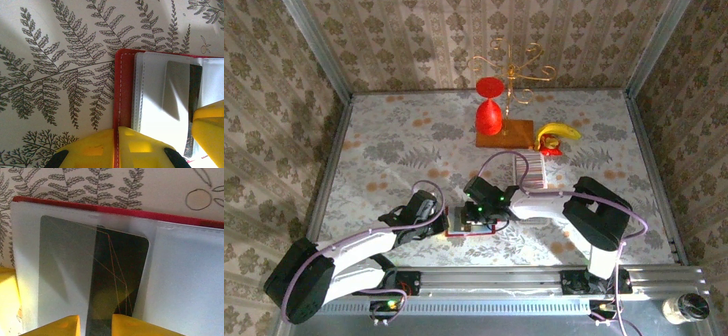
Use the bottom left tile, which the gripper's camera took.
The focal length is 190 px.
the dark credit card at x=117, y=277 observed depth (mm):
87
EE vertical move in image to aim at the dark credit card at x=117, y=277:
up
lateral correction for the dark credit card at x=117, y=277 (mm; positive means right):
10
